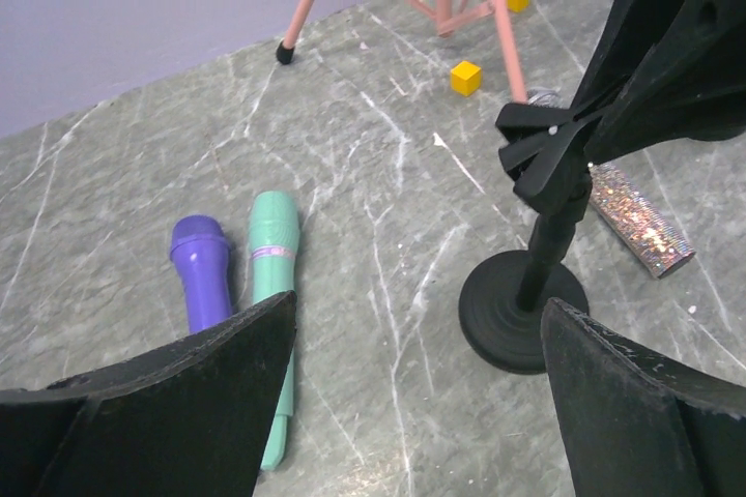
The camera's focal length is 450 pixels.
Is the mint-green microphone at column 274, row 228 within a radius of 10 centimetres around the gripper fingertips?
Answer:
nope
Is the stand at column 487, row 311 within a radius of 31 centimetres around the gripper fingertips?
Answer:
yep
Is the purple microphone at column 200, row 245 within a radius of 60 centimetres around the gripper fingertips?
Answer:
yep
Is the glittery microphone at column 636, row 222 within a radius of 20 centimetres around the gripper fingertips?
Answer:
nope
